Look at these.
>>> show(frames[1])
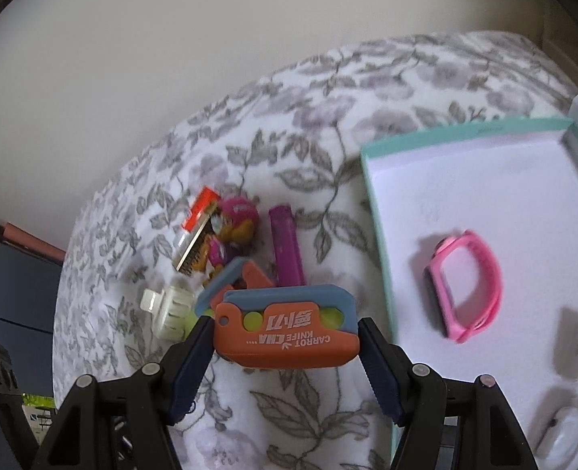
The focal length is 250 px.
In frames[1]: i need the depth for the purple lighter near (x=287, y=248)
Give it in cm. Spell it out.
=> nineteen centimetres
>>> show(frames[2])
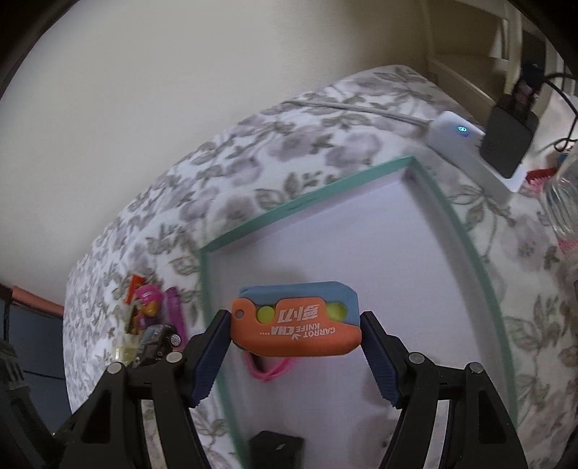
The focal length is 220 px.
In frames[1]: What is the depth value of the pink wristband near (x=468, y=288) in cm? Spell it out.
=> twelve centimetres
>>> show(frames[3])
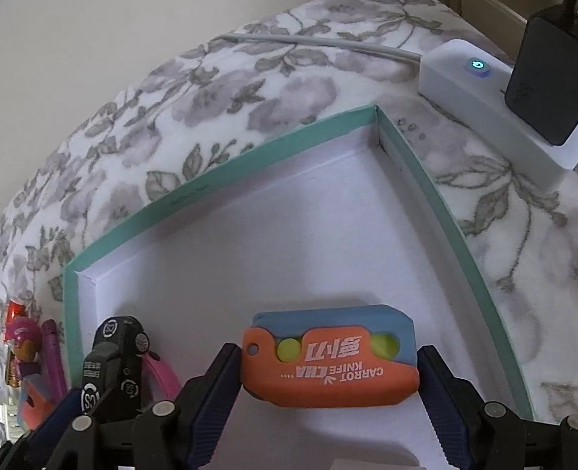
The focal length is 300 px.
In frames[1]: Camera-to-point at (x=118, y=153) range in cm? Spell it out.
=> forty-eight centimetres
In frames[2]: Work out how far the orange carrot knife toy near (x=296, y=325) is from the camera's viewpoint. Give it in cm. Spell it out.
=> ten centimetres
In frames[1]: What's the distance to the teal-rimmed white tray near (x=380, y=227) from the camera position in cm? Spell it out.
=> fifteen centimetres
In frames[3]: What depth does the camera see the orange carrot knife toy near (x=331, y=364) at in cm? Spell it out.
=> ten centimetres
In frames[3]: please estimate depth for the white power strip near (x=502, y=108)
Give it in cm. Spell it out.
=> thirteen centimetres
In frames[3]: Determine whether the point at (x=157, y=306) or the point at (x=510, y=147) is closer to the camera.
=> the point at (x=510, y=147)
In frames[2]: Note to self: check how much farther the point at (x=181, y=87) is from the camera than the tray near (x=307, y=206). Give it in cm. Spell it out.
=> six centimetres
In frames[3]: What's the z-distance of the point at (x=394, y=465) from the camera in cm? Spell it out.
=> ten centimetres
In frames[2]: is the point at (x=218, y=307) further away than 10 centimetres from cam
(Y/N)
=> Y
